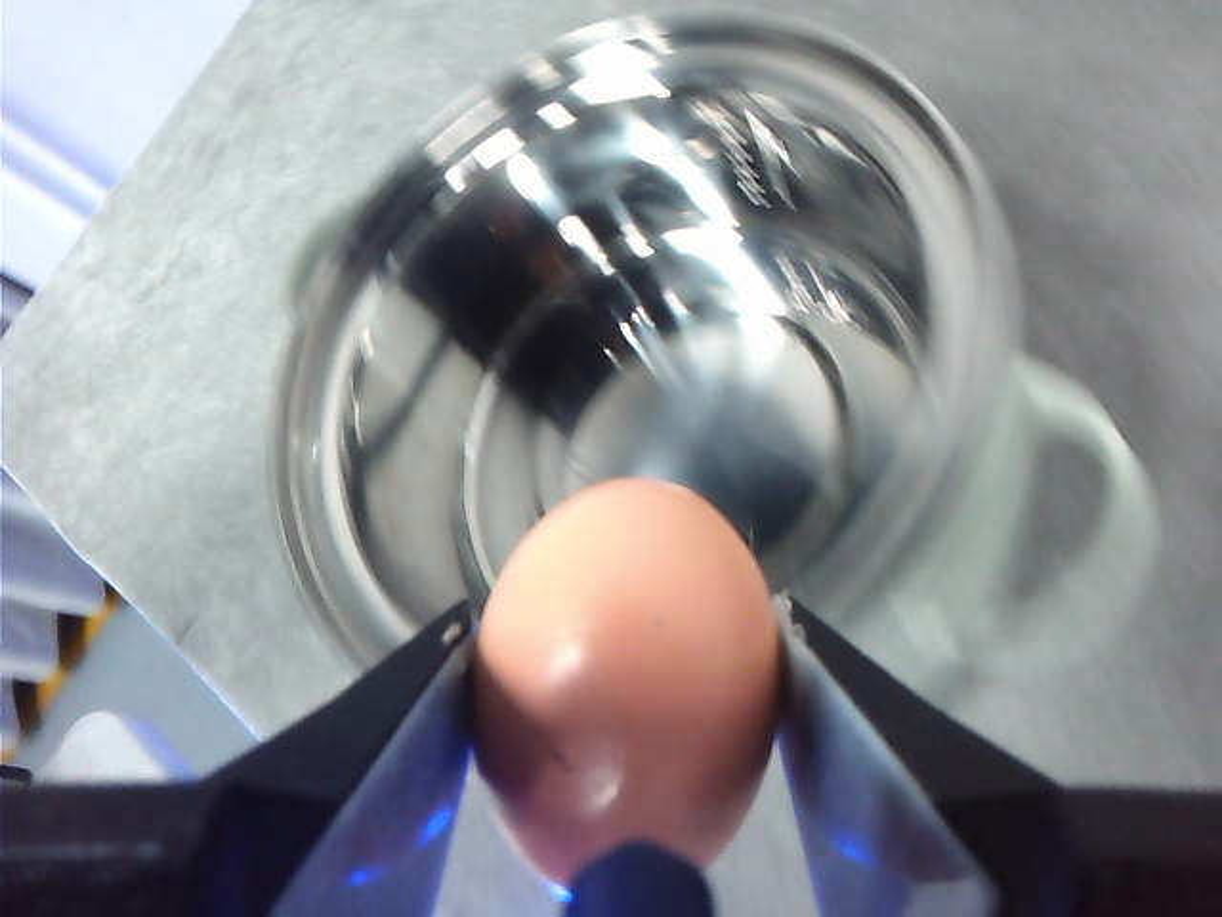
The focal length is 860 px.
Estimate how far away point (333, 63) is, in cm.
62.9
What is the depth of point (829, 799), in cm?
11.1
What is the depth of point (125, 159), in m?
1.15
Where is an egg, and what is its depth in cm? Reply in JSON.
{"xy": [625, 673], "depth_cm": 11.1}
